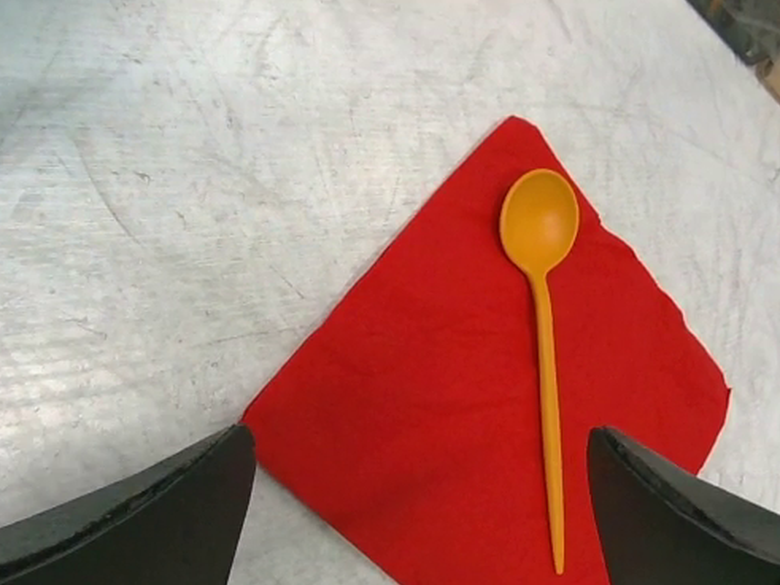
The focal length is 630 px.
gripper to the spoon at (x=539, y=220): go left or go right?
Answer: Right.
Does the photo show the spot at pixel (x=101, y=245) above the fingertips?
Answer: Yes.
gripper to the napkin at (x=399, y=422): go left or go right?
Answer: Left.
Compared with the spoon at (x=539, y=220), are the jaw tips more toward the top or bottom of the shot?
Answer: Bottom.
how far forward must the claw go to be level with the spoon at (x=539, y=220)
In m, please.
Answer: 0.148 meters.
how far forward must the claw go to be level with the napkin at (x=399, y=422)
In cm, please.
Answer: 5.4 centimeters.
